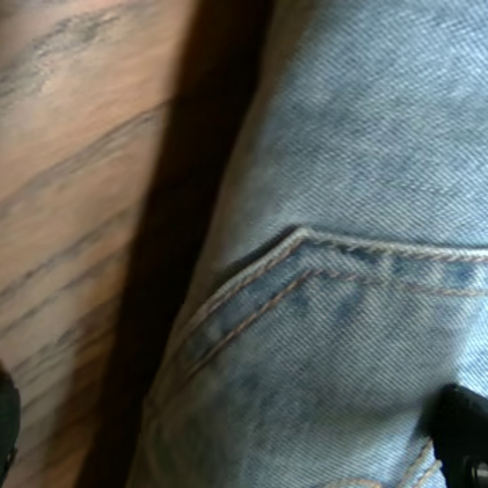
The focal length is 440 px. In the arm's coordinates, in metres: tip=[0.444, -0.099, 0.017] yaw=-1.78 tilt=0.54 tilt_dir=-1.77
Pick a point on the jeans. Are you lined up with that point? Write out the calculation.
Jeans: at (431, 256)
Going straight down, the gripper lands at: (224, 400)
Error right in the picture ≈ 0.028 m
Error up in the picture ≈ 0.038 m
Picture right, in the arm's axes = (cos(yaw), sin(yaw)) = (cos(-1.78), sin(-1.78)) = (-0.208, -0.978)
Picture up, in the arm's axes = (-sin(yaw), cos(yaw)) = (0.978, -0.208)
Move = error right × picture right + error up × picture up = 0.028 × (-0.208, -0.978) + 0.038 × (0.978, -0.208) = (0.031, -0.035) m
Target = tip + move = (0.444, -0.099) + (0.031, -0.035) = (0.475, -0.134) m
Length of the move = √(0.031² + (-0.035)²) = 0.047 m
Lined up (within 0.02 m)? 0.047 ≥ 0.02, so no
